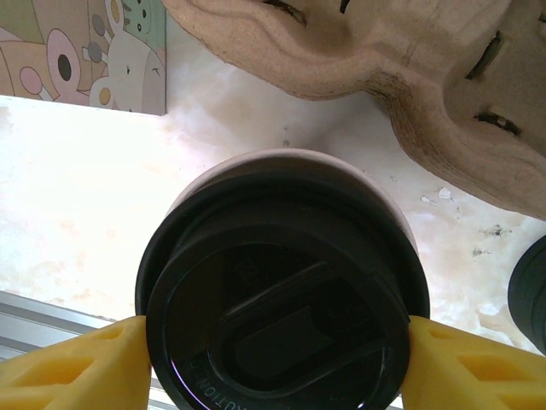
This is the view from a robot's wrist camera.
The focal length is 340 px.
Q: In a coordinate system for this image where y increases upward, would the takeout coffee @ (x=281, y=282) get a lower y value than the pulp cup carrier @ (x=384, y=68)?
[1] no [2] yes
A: 2
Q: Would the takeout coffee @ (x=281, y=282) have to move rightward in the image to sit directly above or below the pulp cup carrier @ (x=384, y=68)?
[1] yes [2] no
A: 1
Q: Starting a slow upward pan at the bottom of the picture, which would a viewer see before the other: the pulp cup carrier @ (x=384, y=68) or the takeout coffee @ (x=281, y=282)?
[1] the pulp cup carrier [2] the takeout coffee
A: 2
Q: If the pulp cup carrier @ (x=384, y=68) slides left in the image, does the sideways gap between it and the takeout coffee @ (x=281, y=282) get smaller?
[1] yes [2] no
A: 1
